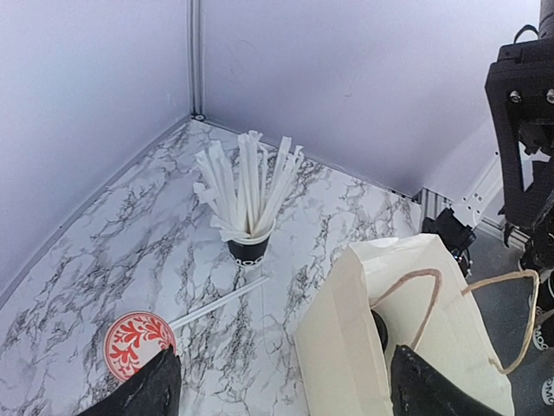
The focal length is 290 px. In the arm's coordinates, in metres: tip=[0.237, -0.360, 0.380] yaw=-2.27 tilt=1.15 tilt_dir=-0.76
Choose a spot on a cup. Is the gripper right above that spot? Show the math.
Cup: pixel (247, 251)
Spot straight below the gripper: (251, 410)
Gap right in the picture ≈ -0.020 m
Gap up in the picture ≈ 0.244 m
Picture right, in the arm's axes = (cos(yaw), sin(yaw)) = (cos(-2.27), sin(-2.27)) = (-0.644, -0.765)
Picture up, in the arm's axes = (-sin(yaw), cos(yaw)) = (0.765, -0.644)
Move = gap right × picture right + gap up × picture up = -0.020 × (-0.644, -0.765) + 0.244 × (0.765, -0.644) = (0.200, -0.142) m
Target = tip + move = (0.237, -0.360) + (0.200, -0.142) = (0.437, -0.502) m
Distance to move = √(0.200² + (-0.142)²) = 0.245 m
Lined up (within 0.02 m)? 0.245 ≥ 0.02, so no
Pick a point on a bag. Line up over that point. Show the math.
Bag: pixel (437, 321)
Spot straight below the gripper: (251, 410)
Gap right in the picture ≈ 0.188 m
Gap up in the picture ≈ 0.069 m
Picture right, in the arm's axes = (cos(yaw), sin(yaw)) = (cos(-2.27), sin(-2.27)) = (-0.644, -0.765)
Picture up, in the arm's axes = (-sin(yaw), cos(yaw)) = (0.765, -0.644)
Move = gap right × picture right + gap up × picture up = 0.188 × (-0.644, -0.765) + 0.069 × (0.765, -0.644) = (-0.068, -0.188) m
Target = tip + move = (0.237, -0.360) + (-0.068, -0.188) = (0.169, -0.548) m
Distance to move = √((-0.068)² + (-0.188)²) = 0.200 m
Already lined up (within 0.02 m)? 0.200 ≥ 0.02, so no
